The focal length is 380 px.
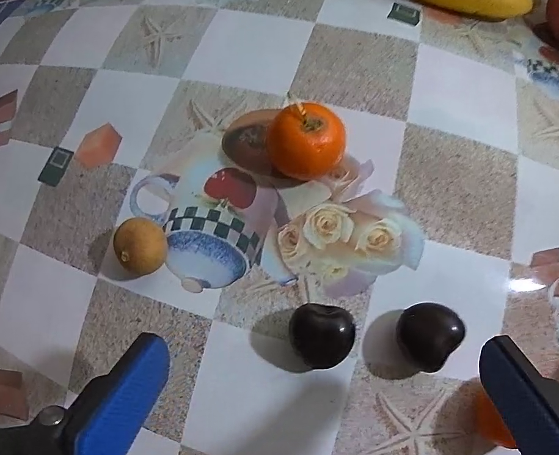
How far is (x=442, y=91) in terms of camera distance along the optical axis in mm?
191

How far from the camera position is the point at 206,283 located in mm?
172

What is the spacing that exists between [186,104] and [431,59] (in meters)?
0.15

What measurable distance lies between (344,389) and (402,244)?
71mm

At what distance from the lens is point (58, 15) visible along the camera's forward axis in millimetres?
247

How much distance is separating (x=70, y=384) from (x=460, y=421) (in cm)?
19.2

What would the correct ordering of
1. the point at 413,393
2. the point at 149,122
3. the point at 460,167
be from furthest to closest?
1. the point at 149,122
2. the point at 460,167
3. the point at 413,393

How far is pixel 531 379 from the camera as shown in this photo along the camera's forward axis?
73 mm

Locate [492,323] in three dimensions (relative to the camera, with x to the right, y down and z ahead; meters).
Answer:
(0.099, 0.046, 0.153)

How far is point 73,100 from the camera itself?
0.702 feet

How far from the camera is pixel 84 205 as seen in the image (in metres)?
0.19

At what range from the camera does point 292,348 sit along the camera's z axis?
0.16 m

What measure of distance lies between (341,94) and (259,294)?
0.12m

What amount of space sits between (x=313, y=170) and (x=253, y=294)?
0.06 metres

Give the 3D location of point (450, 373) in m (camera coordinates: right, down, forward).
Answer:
(0.076, 0.067, 0.149)

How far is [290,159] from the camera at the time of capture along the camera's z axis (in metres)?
0.16

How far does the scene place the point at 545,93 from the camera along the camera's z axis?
0.19 metres

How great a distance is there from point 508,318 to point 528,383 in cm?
9.3

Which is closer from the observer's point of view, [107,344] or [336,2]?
[107,344]

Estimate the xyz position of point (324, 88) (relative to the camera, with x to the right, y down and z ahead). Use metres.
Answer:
(0.024, -0.078, 0.198)

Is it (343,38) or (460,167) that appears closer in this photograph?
(460,167)

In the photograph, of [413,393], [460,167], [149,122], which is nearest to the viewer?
[413,393]
